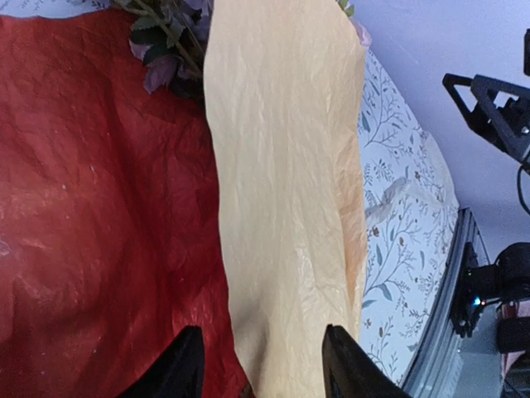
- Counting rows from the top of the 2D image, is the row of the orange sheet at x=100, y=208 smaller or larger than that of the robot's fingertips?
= Smaller.
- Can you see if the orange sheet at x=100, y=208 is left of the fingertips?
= Yes.
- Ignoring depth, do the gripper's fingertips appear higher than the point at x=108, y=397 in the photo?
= Yes.
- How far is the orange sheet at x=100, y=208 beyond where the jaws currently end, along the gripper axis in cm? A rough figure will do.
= 4
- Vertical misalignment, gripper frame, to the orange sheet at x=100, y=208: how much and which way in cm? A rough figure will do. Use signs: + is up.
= 3
